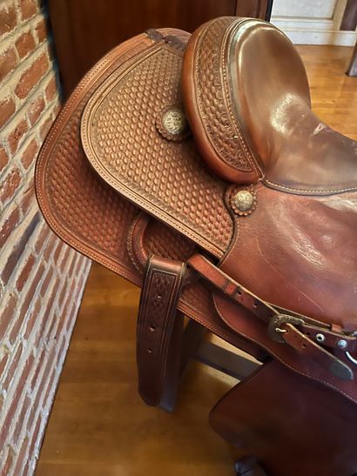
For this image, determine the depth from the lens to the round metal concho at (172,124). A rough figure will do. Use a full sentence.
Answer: The camera sees the round metal concho at (172,124) at a depth of 27 in.
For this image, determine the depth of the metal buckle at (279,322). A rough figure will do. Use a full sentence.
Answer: The camera sees the metal buckle at (279,322) at a depth of 26 in.
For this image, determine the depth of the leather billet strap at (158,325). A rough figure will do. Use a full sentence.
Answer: The camera sees the leather billet strap at (158,325) at a depth of 28 in.
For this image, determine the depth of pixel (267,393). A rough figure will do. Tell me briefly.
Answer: The camera sees pixel (267,393) at a depth of 30 in.
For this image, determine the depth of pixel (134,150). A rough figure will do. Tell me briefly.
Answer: The camera sees pixel (134,150) at a depth of 27 in.
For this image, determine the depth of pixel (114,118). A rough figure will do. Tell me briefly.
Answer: The camera sees pixel (114,118) at a depth of 27 in.
